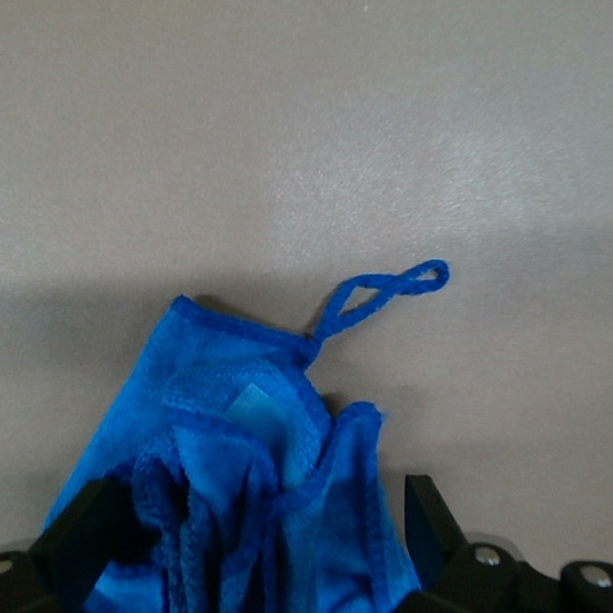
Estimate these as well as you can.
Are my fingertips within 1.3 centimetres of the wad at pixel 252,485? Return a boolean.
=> False
